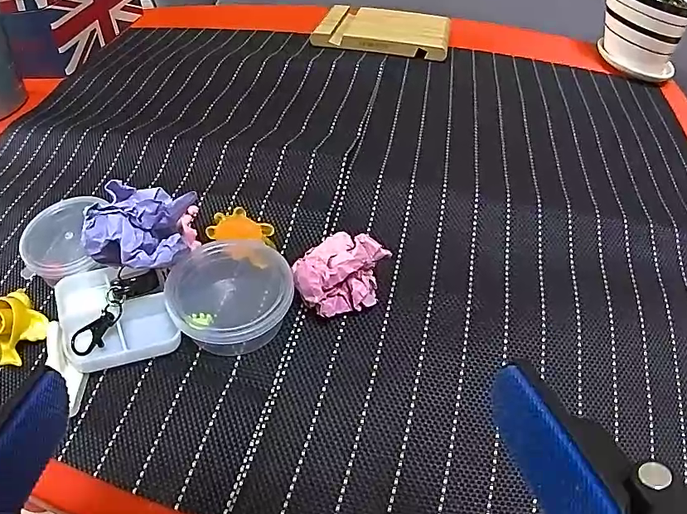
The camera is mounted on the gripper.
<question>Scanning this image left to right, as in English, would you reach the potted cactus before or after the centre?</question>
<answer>after</answer>
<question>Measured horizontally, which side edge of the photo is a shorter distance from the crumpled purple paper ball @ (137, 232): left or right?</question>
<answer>left</answer>
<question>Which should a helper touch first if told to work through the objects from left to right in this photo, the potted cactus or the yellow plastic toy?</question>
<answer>the yellow plastic toy</answer>
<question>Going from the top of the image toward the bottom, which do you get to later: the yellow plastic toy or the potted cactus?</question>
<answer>the yellow plastic toy</answer>
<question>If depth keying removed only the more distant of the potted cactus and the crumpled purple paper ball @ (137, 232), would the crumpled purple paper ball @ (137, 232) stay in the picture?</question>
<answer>yes</answer>
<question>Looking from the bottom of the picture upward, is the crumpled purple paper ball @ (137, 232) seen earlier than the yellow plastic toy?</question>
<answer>no</answer>
